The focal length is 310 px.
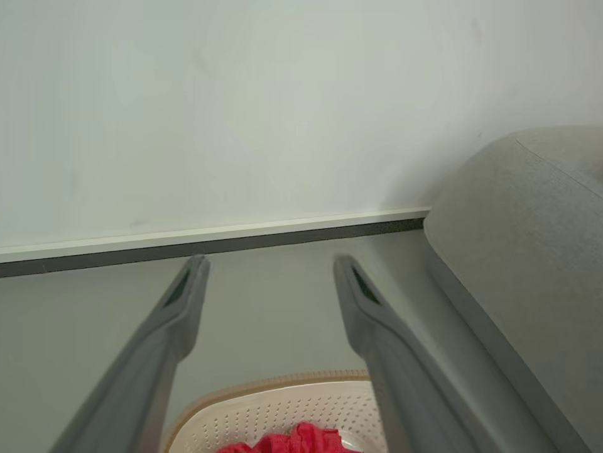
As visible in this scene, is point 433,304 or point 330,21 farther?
point 433,304

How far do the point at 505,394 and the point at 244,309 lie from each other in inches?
18.25

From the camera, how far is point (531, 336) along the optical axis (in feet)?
1.48

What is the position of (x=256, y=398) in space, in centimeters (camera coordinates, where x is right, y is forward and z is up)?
(-5.0, 33.3, -19.4)

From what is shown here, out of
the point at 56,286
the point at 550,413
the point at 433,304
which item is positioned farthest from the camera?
the point at 433,304

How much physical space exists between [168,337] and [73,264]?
61.7 cm

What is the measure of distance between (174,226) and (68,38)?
1.086ft

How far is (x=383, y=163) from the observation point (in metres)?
0.65

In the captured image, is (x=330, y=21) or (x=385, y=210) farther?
(x=385, y=210)

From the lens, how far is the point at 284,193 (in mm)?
611

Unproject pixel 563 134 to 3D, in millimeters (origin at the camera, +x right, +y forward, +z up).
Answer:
(379, 479, 132)

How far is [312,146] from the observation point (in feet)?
1.84

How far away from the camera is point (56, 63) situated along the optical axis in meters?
0.34

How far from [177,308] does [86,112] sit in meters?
0.44

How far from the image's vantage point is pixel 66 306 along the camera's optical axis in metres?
0.49

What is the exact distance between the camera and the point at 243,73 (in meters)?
0.44

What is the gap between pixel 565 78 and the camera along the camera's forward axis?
0.66 metres

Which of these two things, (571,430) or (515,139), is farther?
(515,139)

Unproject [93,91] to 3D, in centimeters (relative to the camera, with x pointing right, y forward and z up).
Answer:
(-27.6, 37.8, 18.1)

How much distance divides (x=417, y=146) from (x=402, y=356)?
641 millimetres

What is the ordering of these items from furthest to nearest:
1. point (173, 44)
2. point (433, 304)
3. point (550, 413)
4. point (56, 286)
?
point (433, 304)
point (56, 286)
point (550, 413)
point (173, 44)

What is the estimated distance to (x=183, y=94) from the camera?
0.42 metres

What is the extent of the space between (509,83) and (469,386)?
0.55 metres
